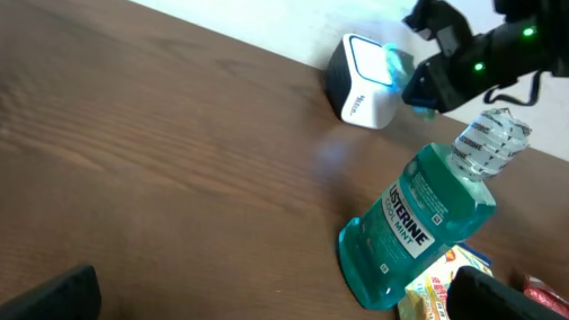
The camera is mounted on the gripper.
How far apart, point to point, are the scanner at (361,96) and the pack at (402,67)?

Approx. 0.090 m

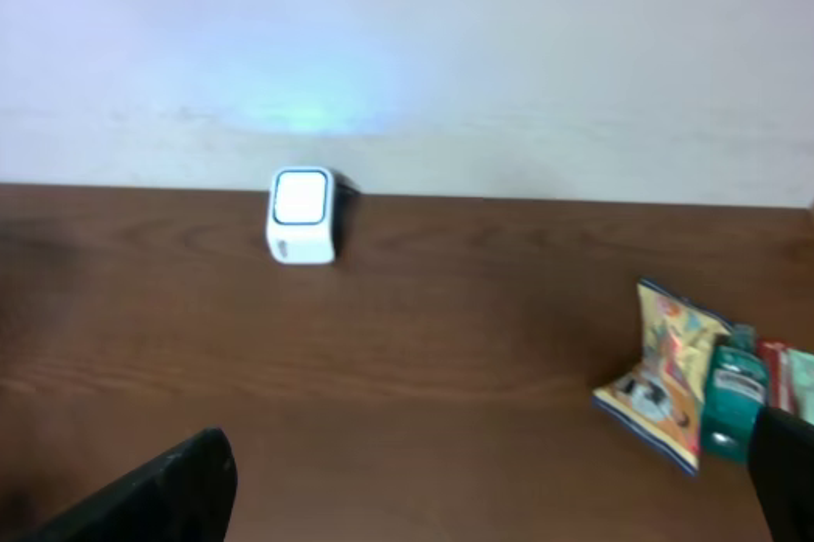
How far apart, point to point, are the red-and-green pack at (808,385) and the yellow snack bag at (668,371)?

Approx. 0.200 m

